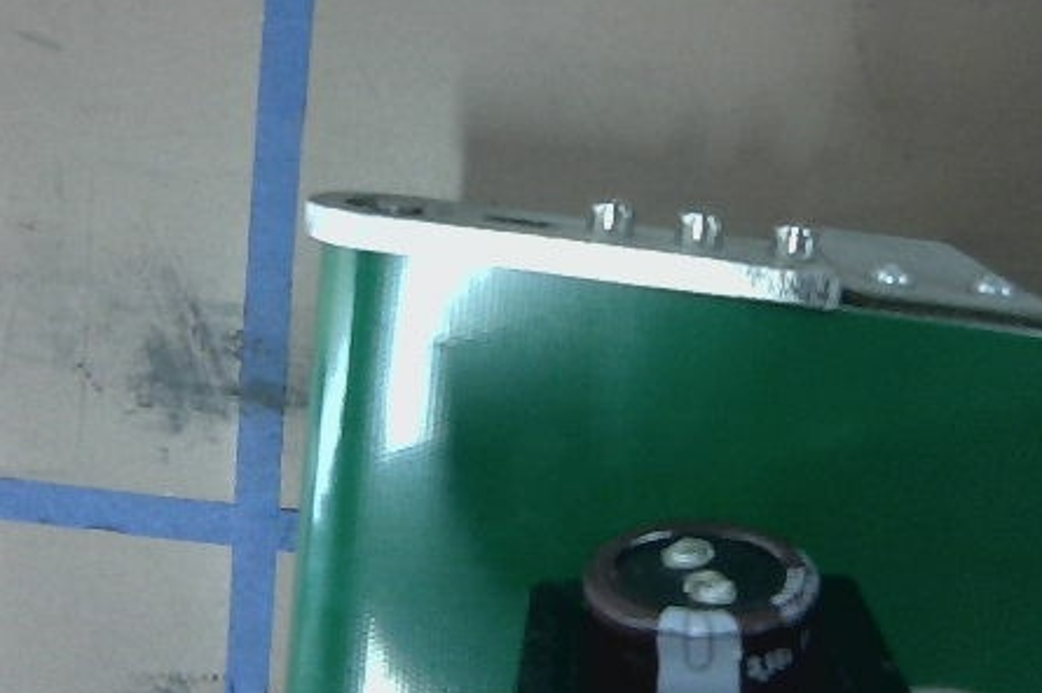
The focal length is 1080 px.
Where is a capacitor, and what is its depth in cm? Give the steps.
Position in the image: (696, 607)
Edges: (581, 669), (806, 669)
Size in pixels = 806 - 581 = 225 px
Actual size ~ 2.7 cm
Depth = focal length * actual size / size in pixels = 1080 * 2.7 / 225 = 13.0 cm
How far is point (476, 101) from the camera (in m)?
0.230
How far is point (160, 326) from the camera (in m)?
0.240
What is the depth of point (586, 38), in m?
0.227
